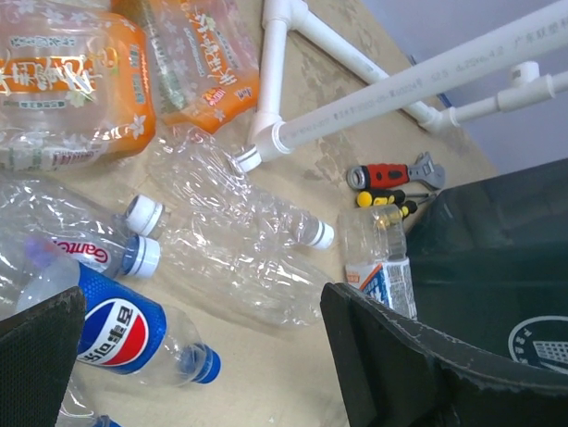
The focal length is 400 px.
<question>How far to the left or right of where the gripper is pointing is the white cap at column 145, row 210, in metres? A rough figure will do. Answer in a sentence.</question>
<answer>The sideways correction needed to align the end effector with the white cap at column 145, row 210 is 0.06 metres left.</answer>
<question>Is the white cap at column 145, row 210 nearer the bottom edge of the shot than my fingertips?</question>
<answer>No.</answer>
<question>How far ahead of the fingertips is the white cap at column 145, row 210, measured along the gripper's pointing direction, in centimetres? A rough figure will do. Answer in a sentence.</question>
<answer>The white cap at column 145, row 210 lies ahead of the gripper tips, along the gripper axis, by 14 centimetres.</answer>
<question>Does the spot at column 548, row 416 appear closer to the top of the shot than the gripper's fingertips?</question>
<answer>No.</answer>
